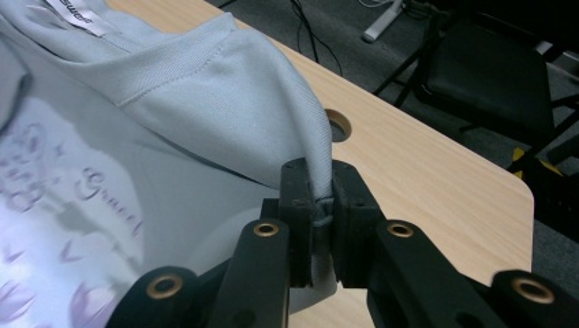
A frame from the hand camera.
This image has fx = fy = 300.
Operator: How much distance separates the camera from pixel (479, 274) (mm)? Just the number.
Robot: 308
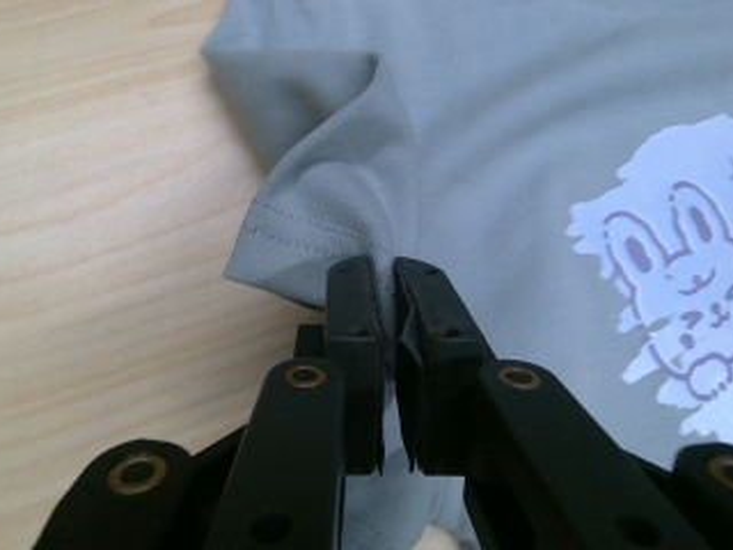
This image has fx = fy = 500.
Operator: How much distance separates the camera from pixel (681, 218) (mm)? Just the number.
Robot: 194
